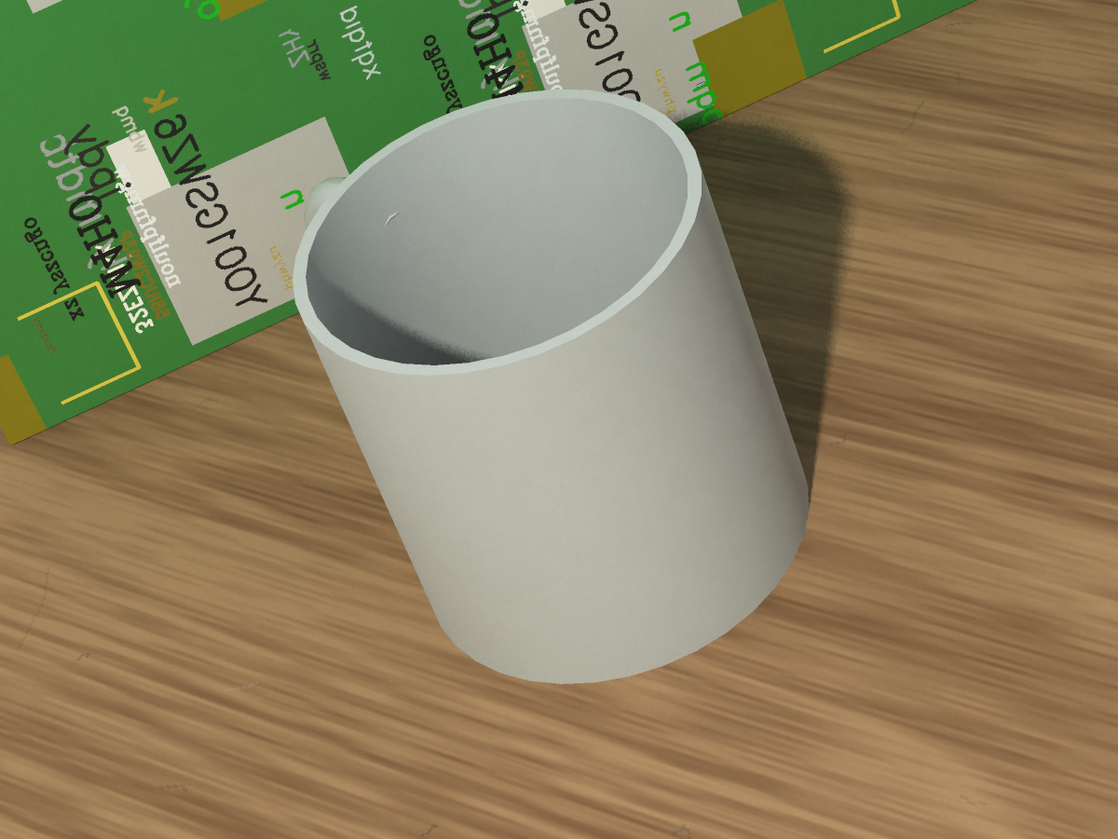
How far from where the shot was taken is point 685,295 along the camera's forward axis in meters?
0.739

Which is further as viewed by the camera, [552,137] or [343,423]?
[343,423]

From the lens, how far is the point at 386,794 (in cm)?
78.0

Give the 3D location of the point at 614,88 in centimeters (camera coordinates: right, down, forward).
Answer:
(1.4, -8.4, 90.5)

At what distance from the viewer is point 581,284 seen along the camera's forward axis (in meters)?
0.824

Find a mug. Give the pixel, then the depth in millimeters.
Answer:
(577, 438), 739 millimeters

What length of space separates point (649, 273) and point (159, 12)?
0.582 feet

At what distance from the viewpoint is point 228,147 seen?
0.877m

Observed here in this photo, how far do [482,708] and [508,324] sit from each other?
0.309 feet

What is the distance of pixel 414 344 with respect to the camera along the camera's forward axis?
2.669 ft

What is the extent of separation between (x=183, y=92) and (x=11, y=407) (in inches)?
3.82

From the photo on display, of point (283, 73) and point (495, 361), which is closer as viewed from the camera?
point (495, 361)

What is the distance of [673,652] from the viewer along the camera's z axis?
0.783 metres

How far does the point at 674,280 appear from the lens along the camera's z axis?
28.93 inches

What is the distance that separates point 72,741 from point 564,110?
0.609 ft

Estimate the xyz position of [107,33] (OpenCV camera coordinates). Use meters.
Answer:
(-0.108, -0.092, 0.848)

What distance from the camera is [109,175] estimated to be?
871 millimetres
